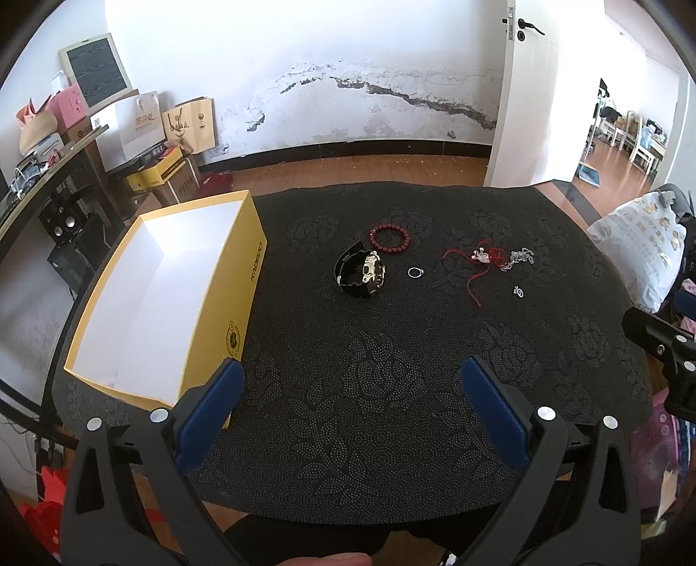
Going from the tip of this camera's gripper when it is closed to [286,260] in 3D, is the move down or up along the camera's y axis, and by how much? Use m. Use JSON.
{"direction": "up", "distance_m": 0.069}

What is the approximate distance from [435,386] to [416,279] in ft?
0.510

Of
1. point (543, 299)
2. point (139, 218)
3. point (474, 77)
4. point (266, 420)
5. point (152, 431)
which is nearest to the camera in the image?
point (152, 431)

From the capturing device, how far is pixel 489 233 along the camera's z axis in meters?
0.426

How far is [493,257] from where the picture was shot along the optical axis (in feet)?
1.269

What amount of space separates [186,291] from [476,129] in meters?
1.803

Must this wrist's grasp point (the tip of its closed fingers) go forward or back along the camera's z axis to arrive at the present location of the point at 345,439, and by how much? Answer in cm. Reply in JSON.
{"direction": "forward", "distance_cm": 11.6}

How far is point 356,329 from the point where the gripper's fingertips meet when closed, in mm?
200

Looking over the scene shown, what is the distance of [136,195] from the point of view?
1061 mm

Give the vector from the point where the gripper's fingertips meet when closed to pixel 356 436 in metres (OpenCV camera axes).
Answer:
(0.008, 0.128, 0.117)

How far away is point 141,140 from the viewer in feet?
3.139

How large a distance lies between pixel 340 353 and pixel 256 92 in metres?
1.592

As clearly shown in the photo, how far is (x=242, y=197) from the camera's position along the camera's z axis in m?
0.360

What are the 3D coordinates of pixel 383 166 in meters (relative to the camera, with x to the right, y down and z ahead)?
(0.203, -0.689, 1.472)

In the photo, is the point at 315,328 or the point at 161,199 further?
the point at 161,199

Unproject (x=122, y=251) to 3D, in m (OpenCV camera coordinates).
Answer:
(-0.382, -0.052, 0.328)

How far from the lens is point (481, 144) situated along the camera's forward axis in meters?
1.462

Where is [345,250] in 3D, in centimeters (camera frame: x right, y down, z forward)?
(-0.5, -5.0, 41.8)

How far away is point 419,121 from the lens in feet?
4.550

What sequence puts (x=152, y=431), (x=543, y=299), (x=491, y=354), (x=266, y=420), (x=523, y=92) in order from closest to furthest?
1. (x=152, y=431)
2. (x=266, y=420)
3. (x=491, y=354)
4. (x=543, y=299)
5. (x=523, y=92)

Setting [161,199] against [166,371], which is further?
[161,199]

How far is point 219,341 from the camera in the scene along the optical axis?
0.259 m

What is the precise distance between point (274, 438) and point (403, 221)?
0.386 meters

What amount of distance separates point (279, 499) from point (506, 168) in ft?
4.942

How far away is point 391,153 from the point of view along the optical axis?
1.558m

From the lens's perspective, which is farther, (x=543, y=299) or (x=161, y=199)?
(x=161, y=199)

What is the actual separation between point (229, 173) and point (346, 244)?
1.424 metres
